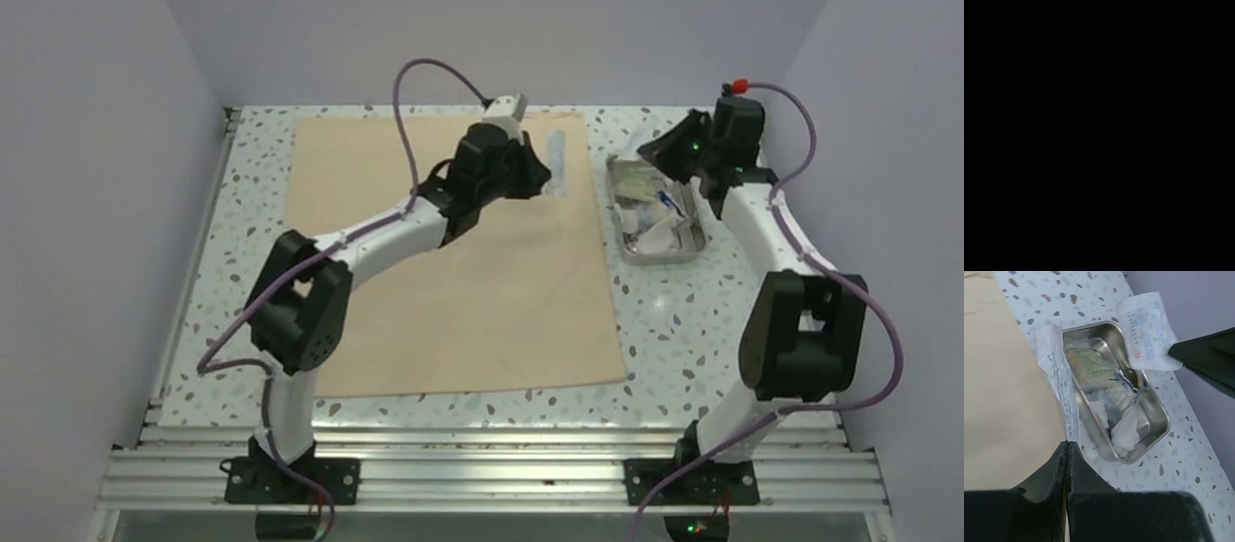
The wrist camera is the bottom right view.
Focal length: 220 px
Is the broad packet at (1146, 330)'s width under 4.6 inches?
yes

The broad packet at (1146, 330), length end to end? (in inches)
It measures roughly 3.4 inches.

what's the real distance the long packet at (1058, 378) to the broad packet at (1146, 330)
(in inches)
Just about 5.7 inches.

